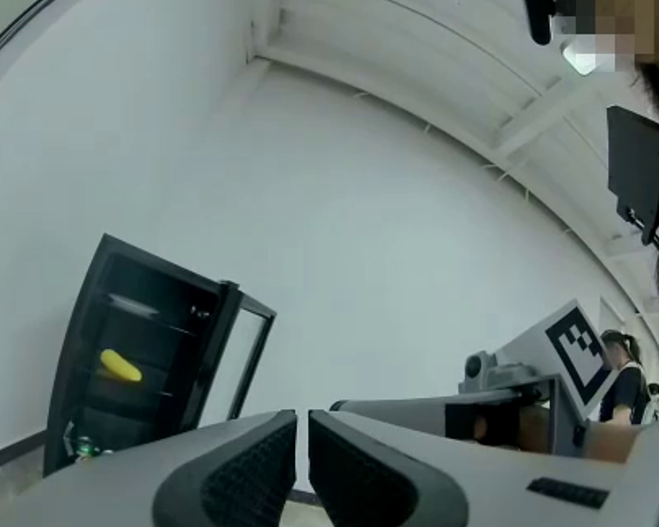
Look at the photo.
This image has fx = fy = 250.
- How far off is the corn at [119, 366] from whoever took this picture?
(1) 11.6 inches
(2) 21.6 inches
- 2
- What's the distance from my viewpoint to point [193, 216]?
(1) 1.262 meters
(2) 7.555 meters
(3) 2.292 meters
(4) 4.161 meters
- 1
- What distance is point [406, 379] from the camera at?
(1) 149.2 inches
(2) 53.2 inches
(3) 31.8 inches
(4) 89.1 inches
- 2
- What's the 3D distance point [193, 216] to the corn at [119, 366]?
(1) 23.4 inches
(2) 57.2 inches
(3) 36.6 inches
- 3
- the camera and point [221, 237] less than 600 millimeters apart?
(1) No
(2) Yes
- 1
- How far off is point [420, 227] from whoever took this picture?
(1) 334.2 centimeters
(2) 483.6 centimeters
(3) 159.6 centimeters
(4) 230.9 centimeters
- 3
